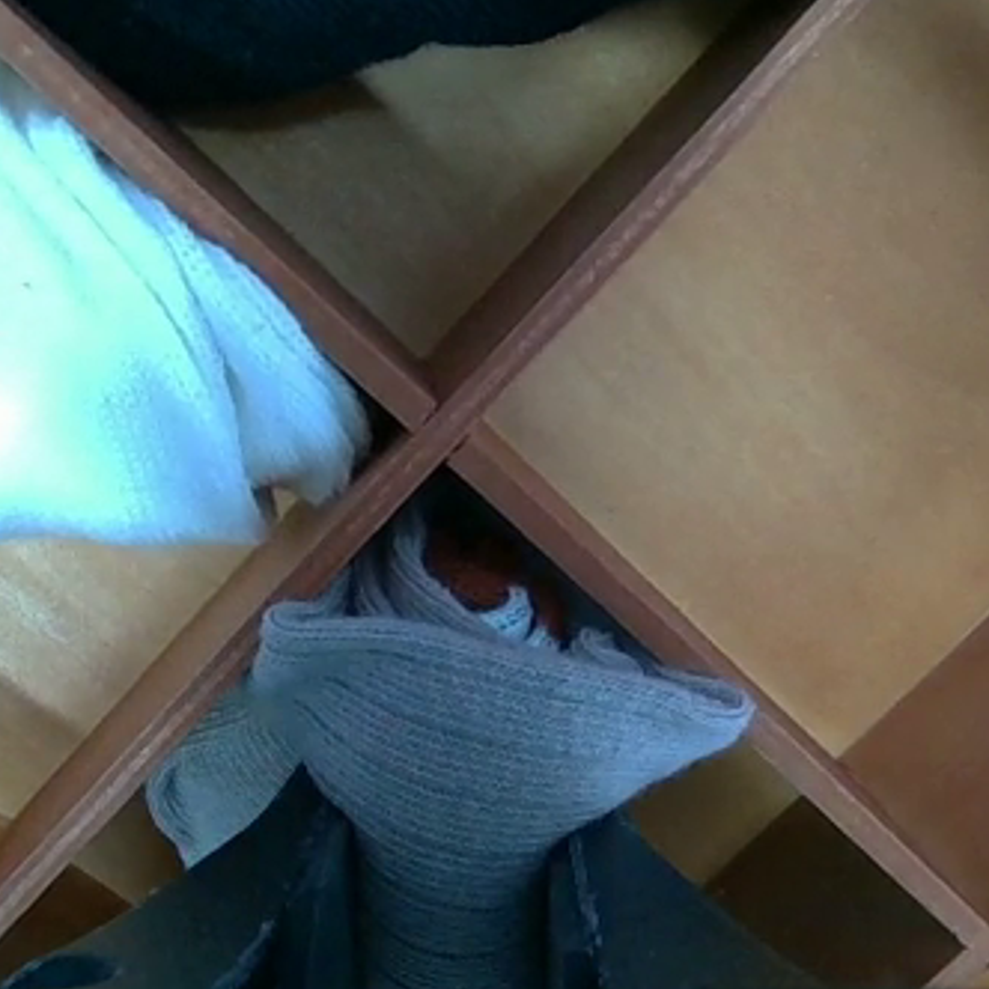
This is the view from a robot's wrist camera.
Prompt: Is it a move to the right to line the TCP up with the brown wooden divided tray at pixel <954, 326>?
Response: yep

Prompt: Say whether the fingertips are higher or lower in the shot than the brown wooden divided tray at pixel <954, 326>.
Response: lower

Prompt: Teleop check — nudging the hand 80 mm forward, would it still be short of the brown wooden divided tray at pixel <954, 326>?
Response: nope

